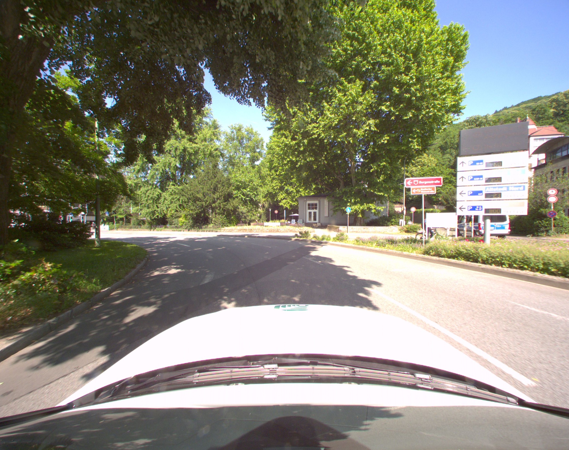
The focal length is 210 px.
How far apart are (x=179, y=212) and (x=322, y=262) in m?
33.9

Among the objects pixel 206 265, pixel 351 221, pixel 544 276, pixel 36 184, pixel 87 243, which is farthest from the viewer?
pixel 351 221

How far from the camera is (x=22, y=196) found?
4613mm

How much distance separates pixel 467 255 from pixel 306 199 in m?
31.5

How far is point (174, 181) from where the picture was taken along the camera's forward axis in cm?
3796

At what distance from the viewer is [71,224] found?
13832mm

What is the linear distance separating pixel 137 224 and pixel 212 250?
37.8m

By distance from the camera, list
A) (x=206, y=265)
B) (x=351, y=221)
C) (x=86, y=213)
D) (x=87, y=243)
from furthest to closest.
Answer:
(x=351, y=221), (x=86, y=213), (x=87, y=243), (x=206, y=265)

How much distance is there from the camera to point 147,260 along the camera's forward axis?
925 cm

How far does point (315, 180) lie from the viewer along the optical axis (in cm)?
3596

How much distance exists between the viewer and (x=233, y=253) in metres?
10.9

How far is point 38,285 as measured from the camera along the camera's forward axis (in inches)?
138

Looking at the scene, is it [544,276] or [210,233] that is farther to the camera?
[210,233]

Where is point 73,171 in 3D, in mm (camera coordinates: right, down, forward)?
(-5712, -1374, 5646)

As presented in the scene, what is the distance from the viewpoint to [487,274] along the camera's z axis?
234 inches

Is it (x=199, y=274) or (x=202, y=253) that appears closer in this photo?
(x=199, y=274)

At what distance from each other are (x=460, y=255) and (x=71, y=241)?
1966cm

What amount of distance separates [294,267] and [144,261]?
6.19 metres

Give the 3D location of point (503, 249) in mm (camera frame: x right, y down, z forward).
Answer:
(6455, 760, 6398)

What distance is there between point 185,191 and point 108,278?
28410 mm

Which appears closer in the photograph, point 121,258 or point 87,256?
point 121,258

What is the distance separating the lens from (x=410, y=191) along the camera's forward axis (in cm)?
994

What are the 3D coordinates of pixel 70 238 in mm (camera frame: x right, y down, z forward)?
(-13635, 892, 13308)
